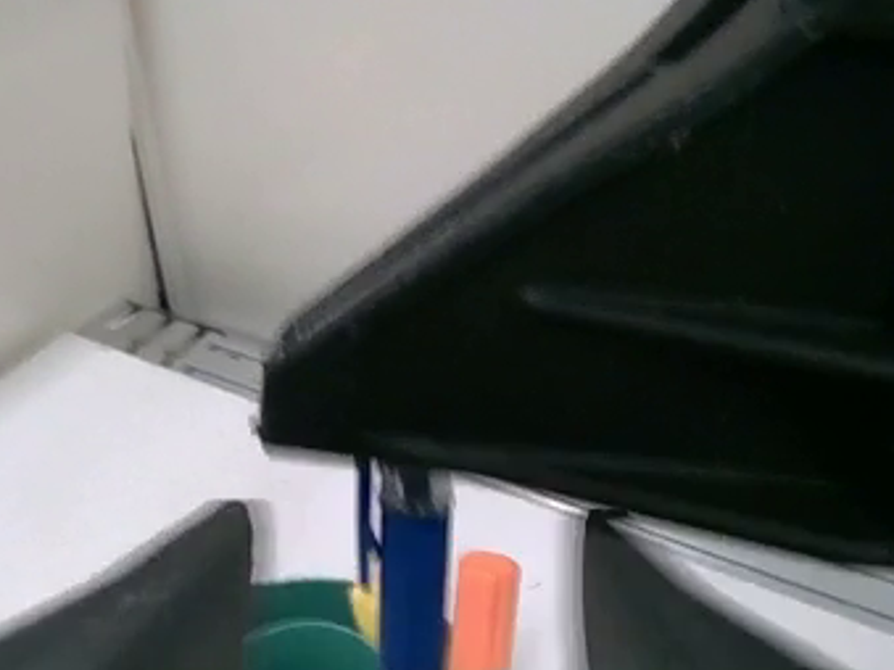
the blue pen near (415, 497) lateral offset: right by 0.1 centimeters
